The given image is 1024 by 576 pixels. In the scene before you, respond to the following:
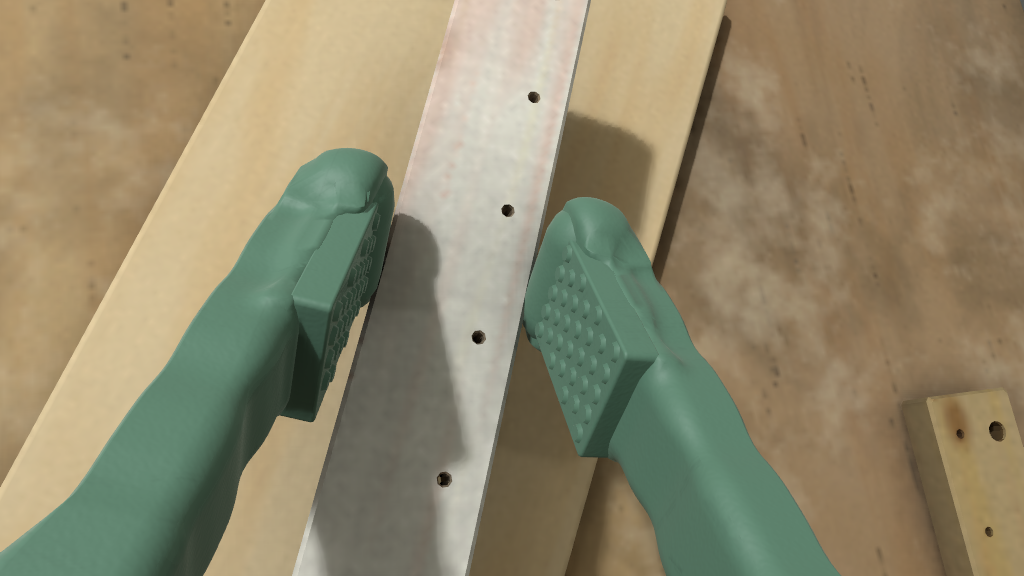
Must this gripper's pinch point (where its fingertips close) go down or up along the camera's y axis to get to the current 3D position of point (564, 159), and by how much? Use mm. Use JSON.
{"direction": "up", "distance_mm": 27}

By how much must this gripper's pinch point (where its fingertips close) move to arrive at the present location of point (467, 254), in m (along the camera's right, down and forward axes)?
(0.001, 0.001, 0.002)

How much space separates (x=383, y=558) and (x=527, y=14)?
0.109 m

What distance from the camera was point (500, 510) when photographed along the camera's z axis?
171 mm

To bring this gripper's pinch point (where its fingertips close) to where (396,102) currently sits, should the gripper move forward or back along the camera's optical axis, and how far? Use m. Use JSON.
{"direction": "forward", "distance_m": 0.056}

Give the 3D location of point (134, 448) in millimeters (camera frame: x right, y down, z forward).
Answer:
(-36, 15, 71)

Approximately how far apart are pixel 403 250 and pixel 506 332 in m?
0.024

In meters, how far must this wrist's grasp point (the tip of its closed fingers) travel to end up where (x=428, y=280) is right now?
0.008

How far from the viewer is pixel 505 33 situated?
0.152 metres

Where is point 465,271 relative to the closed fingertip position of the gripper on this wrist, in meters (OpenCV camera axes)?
(0.001, 0.004, 0.001)

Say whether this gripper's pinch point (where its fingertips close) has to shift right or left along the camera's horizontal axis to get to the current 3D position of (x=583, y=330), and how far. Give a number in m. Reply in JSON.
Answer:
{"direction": "right", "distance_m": 0.020}

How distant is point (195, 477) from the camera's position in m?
0.071

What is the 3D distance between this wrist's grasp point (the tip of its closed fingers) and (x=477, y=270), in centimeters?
0.5

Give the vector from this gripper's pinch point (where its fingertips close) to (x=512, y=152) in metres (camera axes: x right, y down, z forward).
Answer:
(0.009, -0.019, 0.010)

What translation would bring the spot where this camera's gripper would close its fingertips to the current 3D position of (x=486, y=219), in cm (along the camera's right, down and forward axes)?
(0.4, -0.6, 0.5)

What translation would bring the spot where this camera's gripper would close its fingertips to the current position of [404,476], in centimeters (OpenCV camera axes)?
(-0.9, 3.9, -1.1)

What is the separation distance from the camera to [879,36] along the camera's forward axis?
24.9 centimetres

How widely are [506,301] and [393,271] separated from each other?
0.070 ft

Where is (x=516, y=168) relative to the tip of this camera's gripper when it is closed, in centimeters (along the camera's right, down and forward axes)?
(1.0, -1.6, 0.9)

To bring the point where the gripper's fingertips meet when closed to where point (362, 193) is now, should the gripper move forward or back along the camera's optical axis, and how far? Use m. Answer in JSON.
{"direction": "back", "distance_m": 0.020}
